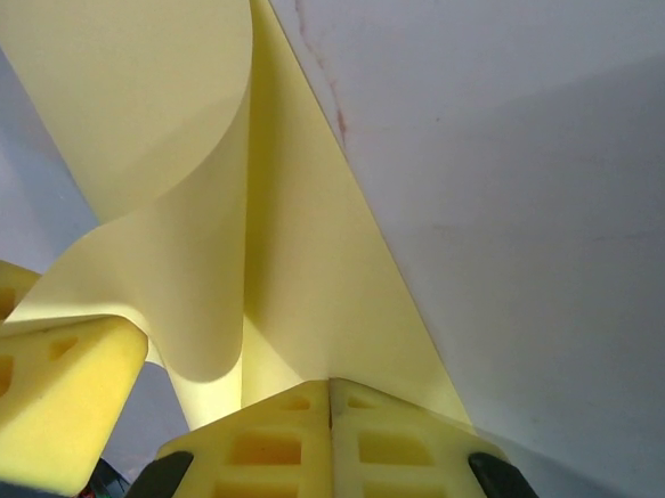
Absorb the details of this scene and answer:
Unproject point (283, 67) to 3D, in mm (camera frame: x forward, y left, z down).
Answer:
(66, 7, -27)

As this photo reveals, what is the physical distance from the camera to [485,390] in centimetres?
6.7

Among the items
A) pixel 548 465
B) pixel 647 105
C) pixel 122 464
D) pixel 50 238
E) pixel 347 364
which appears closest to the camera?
pixel 647 105

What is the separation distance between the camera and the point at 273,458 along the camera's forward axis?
0.240 feet

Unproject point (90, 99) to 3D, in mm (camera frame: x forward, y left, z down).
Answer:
(109, 60, -37)

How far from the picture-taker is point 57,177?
153 mm

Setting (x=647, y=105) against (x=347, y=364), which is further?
(x=347, y=364)

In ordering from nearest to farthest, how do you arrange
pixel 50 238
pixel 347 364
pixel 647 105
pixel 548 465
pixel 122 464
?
pixel 647 105, pixel 548 465, pixel 347 364, pixel 50 238, pixel 122 464

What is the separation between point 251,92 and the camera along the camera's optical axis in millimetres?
72

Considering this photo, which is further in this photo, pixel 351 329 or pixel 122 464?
pixel 122 464

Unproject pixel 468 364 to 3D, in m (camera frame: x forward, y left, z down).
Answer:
(0.067, -0.020, 0.017)

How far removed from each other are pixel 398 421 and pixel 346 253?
29mm

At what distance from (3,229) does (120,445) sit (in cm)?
14.6

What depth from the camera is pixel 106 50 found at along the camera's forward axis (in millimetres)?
95

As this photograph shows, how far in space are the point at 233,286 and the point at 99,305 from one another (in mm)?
32

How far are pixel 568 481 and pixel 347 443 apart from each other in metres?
0.03

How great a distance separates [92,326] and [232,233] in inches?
1.64

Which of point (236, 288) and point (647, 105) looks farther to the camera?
point (236, 288)

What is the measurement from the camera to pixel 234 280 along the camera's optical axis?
0.10 m

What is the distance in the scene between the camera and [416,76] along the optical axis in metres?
0.05

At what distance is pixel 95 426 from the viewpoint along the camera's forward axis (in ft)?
0.33

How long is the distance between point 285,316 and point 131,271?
0.03 meters

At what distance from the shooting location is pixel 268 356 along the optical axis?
0.344ft
